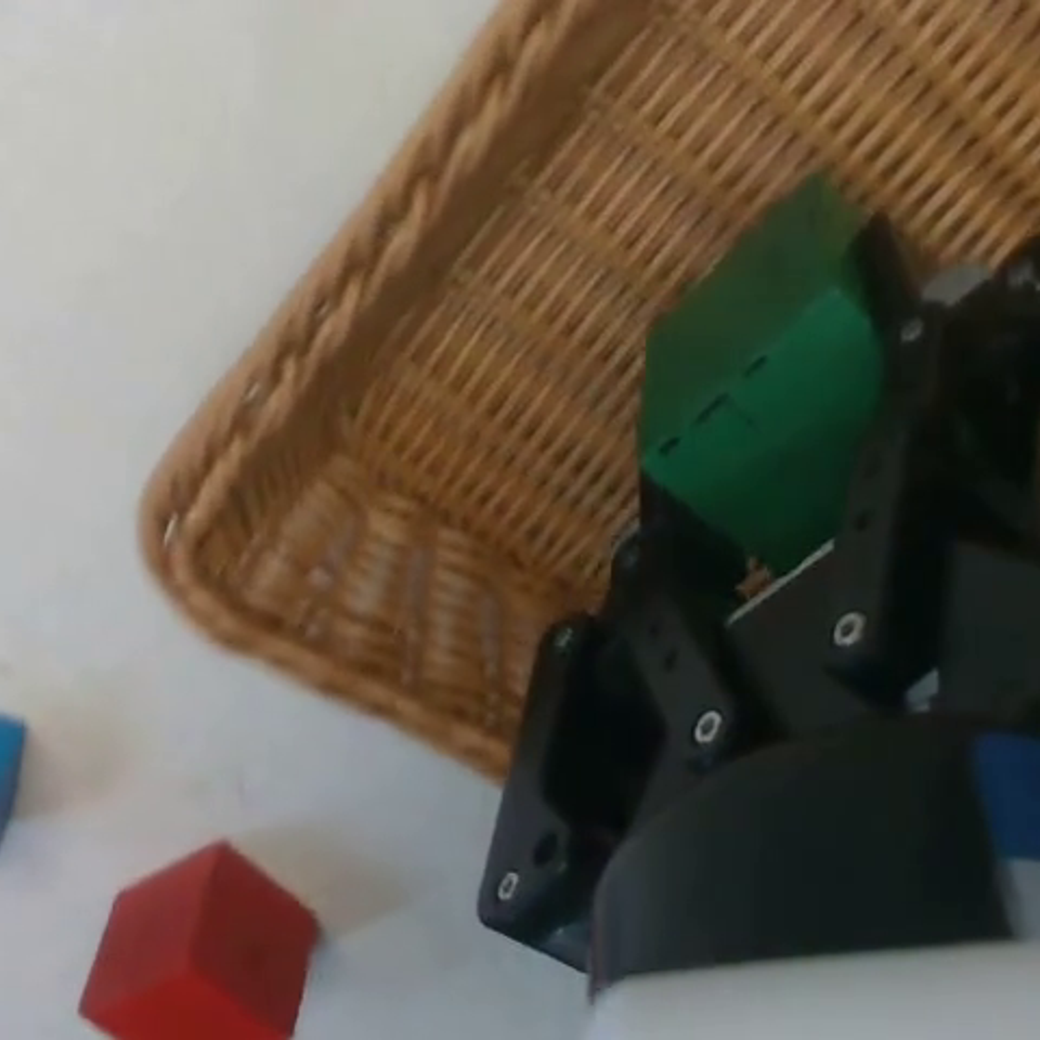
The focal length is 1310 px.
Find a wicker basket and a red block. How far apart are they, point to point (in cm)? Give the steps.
Wicker basket: pixel (401, 486), depth ~ 34.5 cm
Red block: pixel (209, 943), depth ~ 41.8 cm
Offset across the image ~ 15.8 cm
Depth offset = 41.8 - 34.5 = 7.3 cm
Distance = sqrt(offset across the image**2 + depth offset**2) = sqrt(15.8**2 + 7.3**2) = 17.4 cm
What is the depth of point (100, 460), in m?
0.36
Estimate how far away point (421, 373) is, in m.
0.33
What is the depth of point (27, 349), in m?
0.34
